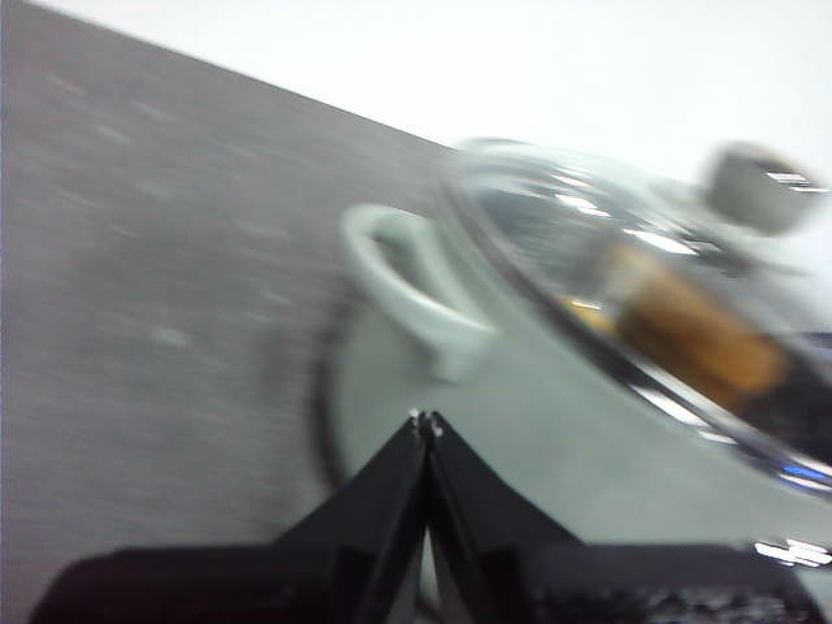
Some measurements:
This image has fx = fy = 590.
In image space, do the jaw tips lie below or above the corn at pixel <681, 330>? below
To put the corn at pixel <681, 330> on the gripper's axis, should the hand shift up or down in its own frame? down
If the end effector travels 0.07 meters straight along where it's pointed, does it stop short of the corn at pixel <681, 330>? yes
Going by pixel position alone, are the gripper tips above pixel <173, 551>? yes
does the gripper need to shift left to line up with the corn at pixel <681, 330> no
